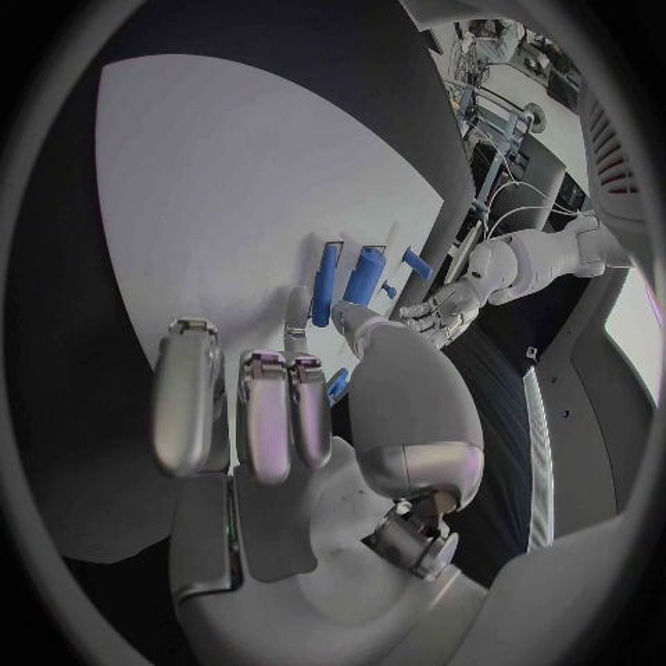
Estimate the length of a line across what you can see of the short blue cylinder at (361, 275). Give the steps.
True size: about 2.1 cm
Edges: (353, 272), (376, 281)
Apparent size = sqrt((376 - 353)^2 + (281 - 272)^2) = 25 px
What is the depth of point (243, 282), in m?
0.10
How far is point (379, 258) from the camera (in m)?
0.15
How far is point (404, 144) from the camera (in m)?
0.13
